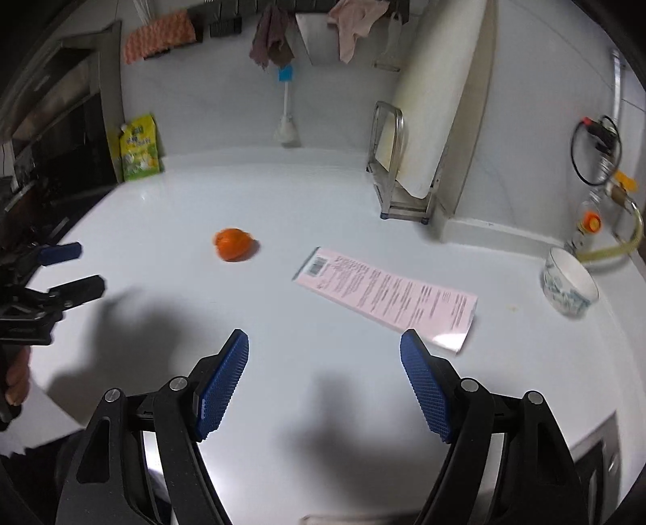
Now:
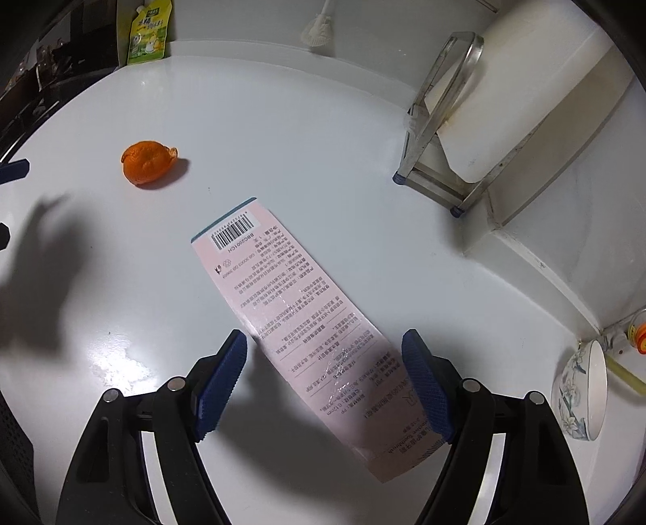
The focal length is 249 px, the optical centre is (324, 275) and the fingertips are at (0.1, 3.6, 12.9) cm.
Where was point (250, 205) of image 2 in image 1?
[318, 251]
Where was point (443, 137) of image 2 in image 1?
[400, 180]
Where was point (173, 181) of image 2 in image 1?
[255, 252]
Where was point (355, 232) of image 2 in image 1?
[377, 251]
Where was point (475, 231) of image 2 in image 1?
[440, 225]
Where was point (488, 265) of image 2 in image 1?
[458, 241]
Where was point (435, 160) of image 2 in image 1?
[399, 195]
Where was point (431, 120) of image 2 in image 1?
[390, 174]
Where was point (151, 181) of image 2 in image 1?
[240, 254]
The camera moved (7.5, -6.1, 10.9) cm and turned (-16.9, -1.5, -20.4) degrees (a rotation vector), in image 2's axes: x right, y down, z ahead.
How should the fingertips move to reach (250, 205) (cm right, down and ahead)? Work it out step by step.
Same point in image 1: (318, 251)
Lens distortion: small
Corrected for the turn = (318, 251) rotated by (16.9, 1.5, 20.4) degrees = (347, 175)
Parallax in x = 347 - 250 = 97 px
Pixels from centre = 347 - 324 = 23 px
Depth = (focal length × move right - pixels from centre × move ahead) / parallax = (249 × 7.5 - 23 × 10.9) / 97 = (1867.5 - 250.7) / 97 = 1616.8 / 97 = 16.7 cm
Right of the camera ≈ -5.3 cm
Down from the camera ≈ -5.0 cm
From the fingertips = (right, down, depth) - fingertips = (-5.3, -5.0, 16.7) - (0.1, 3.6, 12.9) = (-5.4, -8.6, 3.8) cm
Is that point where the fingertips would close? no
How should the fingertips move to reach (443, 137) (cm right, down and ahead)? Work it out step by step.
Same point in image 1: (400, 180)
Lens distortion: too large to triangulate
Depth ≈ 15.0 cm
Right of the camera ≈ 8.9 cm
Down from the camera ≈ -10.4 cm
From the fingertips = (right, down, depth) - fingertips = (8.9, -10.4, 15.0) - (0.1, 3.6, 12.9) = (8.8, -14.0, 2.1) cm
Is that point where the fingertips would close? no
